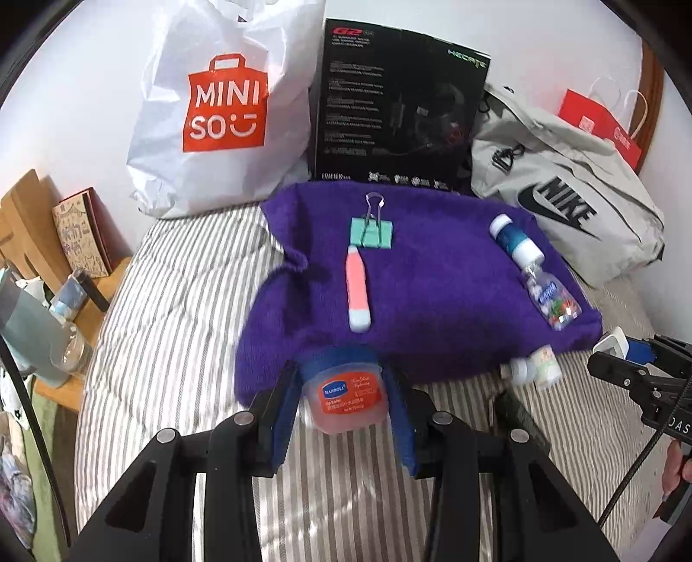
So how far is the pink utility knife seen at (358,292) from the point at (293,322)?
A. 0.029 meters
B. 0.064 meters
B
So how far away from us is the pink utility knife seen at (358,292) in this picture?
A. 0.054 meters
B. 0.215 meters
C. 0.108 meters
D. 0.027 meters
B
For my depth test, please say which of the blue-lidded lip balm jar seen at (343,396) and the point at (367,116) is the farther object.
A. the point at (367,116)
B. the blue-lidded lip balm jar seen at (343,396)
A
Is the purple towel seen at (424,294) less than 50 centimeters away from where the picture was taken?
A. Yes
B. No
A
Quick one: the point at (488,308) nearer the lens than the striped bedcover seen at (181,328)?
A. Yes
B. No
B
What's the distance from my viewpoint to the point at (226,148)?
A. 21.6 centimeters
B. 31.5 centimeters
A
